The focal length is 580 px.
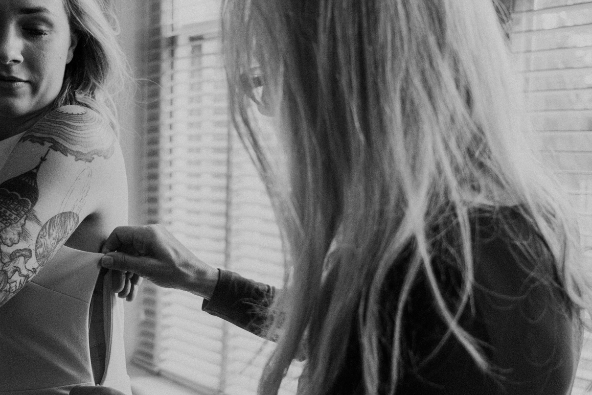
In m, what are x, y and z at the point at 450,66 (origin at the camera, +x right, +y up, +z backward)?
(0.16, 0.14, -0.62)

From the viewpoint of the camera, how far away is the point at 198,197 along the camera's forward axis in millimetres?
2192

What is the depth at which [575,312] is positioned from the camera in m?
0.65

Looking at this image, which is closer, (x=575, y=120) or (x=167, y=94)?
(x=575, y=120)

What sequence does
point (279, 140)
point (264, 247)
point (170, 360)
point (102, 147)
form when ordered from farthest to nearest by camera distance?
point (170, 360) → point (264, 247) → point (102, 147) → point (279, 140)

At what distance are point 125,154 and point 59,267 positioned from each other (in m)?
1.55

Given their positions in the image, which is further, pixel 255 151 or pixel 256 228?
pixel 256 228

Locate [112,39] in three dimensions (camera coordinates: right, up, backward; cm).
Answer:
(-36, 31, -113)

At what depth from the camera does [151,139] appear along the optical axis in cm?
242

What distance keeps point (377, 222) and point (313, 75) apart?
0.17 metres

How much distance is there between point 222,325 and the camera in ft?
6.75

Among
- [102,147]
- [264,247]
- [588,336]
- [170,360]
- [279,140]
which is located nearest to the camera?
[279,140]

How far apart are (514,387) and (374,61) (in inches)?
13.8

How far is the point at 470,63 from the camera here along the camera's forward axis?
63 centimetres

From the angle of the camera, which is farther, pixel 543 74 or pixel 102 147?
pixel 543 74

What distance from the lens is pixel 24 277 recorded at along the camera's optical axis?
799mm

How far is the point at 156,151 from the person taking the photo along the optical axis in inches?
94.9

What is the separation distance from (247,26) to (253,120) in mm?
115

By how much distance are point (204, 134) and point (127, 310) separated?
852 mm

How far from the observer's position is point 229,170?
6.67 ft

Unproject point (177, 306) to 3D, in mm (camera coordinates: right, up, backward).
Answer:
(-479, -438, -2324)

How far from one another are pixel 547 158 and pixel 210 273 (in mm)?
663

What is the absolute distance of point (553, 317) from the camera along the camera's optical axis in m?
0.61
